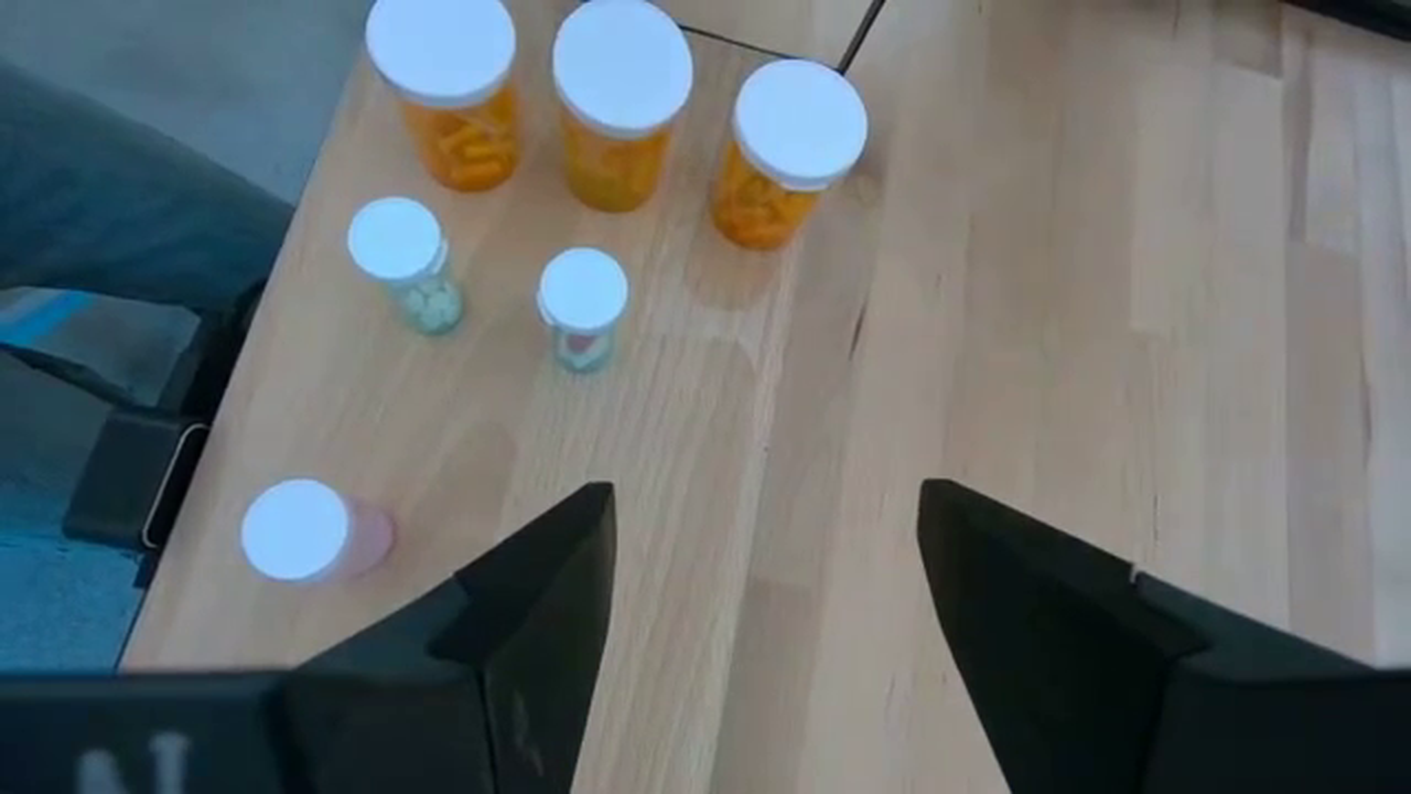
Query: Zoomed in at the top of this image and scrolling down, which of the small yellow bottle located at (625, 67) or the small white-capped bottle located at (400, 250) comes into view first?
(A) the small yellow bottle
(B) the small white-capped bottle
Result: (A)
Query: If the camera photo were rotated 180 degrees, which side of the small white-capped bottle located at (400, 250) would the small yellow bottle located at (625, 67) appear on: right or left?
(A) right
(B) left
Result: (B)
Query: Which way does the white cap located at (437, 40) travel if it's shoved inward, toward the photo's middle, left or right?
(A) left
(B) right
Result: (B)
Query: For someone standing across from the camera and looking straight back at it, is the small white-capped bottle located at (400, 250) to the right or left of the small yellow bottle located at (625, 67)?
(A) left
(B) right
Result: (B)
